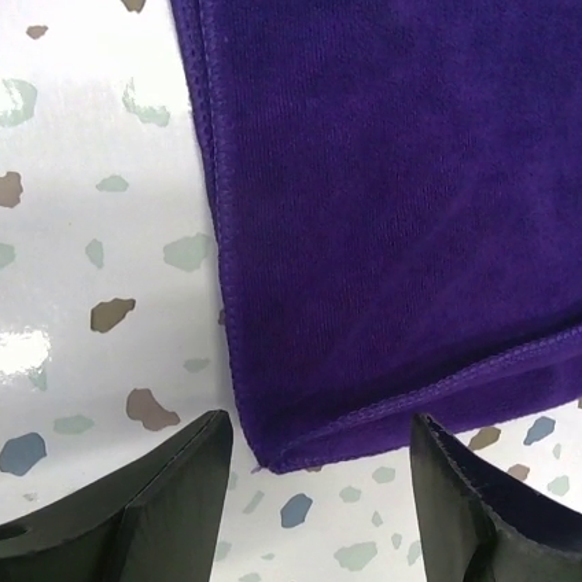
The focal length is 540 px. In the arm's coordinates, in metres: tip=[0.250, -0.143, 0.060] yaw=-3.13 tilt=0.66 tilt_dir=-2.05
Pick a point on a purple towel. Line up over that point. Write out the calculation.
Purple towel: pixel (490, 209)
Going straight down, the gripper lands at: (278, 370)
Error right in the picture ~ 0.083 m
Error up in the picture ~ 0.056 m
Picture right, in the arm's axes = (cos(yaw), sin(yaw)) = (cos(-3.13), sin(-3.13)) = (-1.000, -0.012)
Picture up, in the arm's axes = (-sin(yaw), cos(yaw)) = (0.012, -1.000)
Move = error right * picture right + error up * picture up = 0.083 * (-1.000, -0.012) + 0.056 * (0.012, -1.000) = (-0.082, -0.057) m
Target = tip + move = (0.250, -0.143) + (-0.082, -0.057) = (0.168, -0.200) m
Distance to move = sqrt((-0.082)**2 + (-0.057)**2) = 0.100 m
Lined up to begin with (within 0.02 m)? 0.100 >= 0.02, so no
